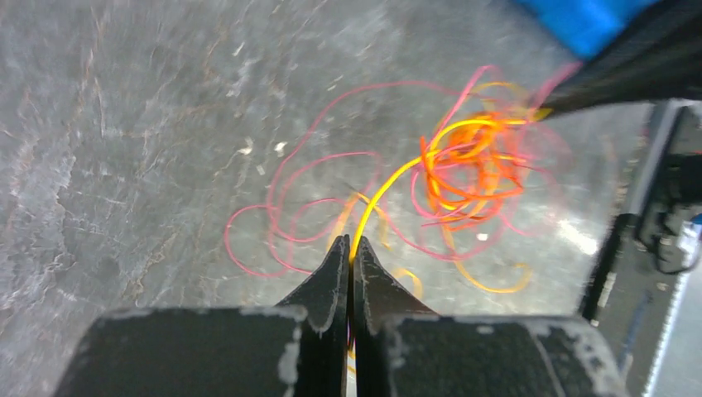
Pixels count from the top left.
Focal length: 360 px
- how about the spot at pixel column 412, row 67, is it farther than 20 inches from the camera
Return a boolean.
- False
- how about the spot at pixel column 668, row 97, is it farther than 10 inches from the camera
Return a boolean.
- False
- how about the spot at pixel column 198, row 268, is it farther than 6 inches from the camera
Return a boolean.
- True
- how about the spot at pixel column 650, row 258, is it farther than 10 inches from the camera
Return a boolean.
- True
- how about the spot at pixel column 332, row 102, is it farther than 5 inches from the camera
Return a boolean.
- True
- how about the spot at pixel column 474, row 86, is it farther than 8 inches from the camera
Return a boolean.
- True
